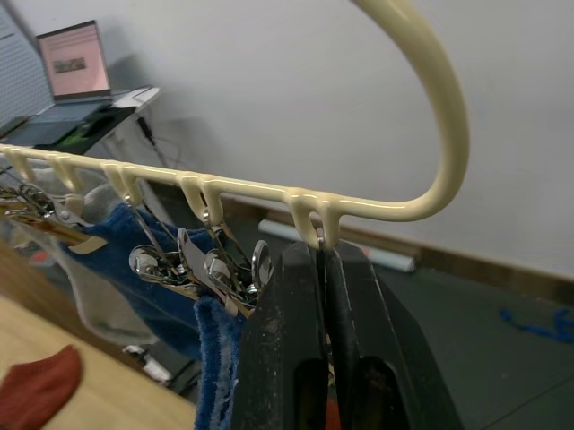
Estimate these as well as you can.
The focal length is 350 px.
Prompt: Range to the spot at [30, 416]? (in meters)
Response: The z-distance from the camera to the spot at [30, 416] is 0.343 m.

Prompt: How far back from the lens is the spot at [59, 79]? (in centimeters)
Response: Along the camera's viewing axis, the spot at [59, 79] is 117.3 cm out.

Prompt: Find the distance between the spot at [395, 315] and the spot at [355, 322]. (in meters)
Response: The spot at [395, 315] and the spot at [355, 322] are 0.009 m apart.

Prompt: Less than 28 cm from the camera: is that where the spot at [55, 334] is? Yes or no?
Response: No

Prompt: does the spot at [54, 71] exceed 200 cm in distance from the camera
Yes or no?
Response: No

